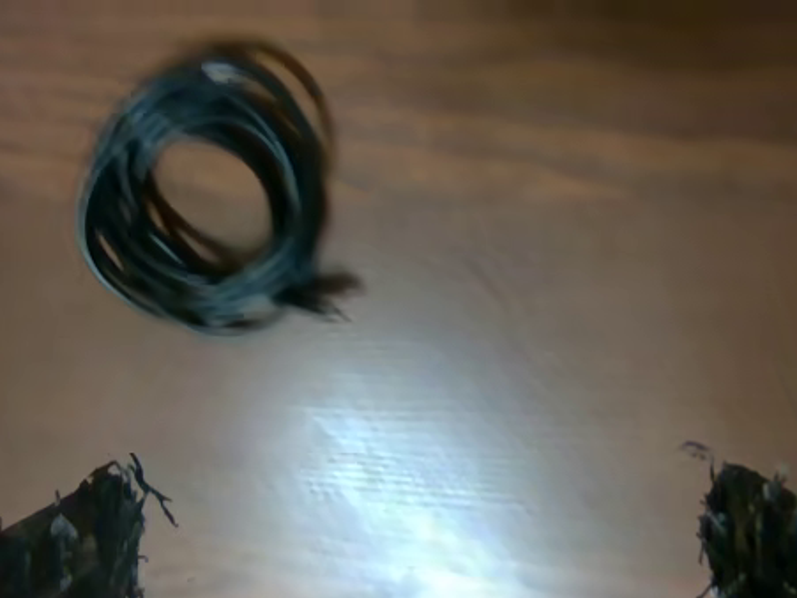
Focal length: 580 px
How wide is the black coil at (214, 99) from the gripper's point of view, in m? 0.110 m.
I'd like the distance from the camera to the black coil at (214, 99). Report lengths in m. 0.236 m.
